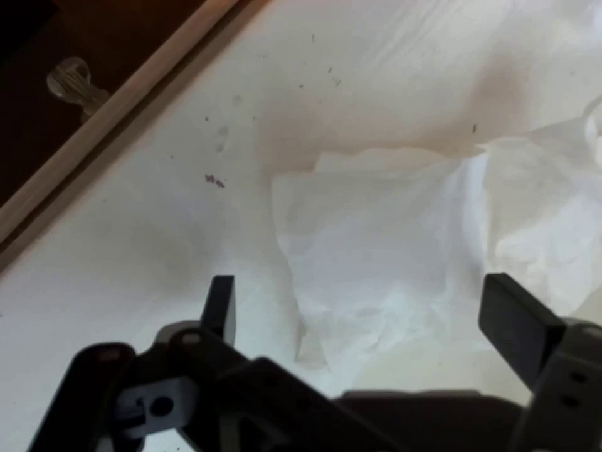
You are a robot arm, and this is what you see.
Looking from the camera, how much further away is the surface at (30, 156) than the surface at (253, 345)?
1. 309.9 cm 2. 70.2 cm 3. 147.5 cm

2. 70.2 cm

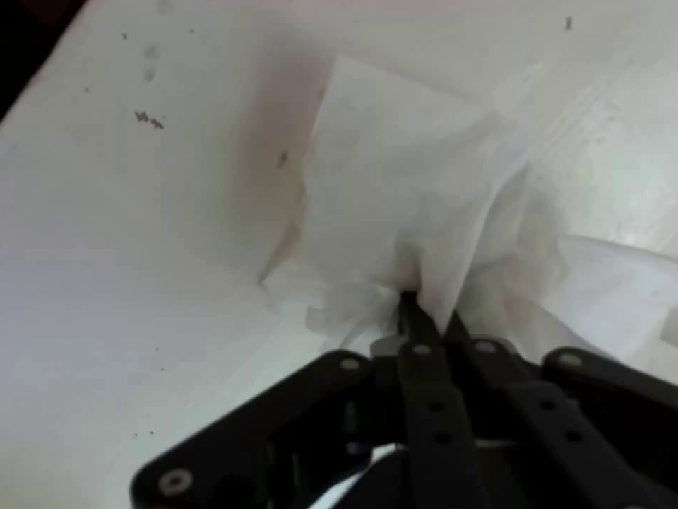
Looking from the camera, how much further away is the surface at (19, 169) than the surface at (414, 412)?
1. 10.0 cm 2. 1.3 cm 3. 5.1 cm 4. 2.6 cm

3. 5.1 cm

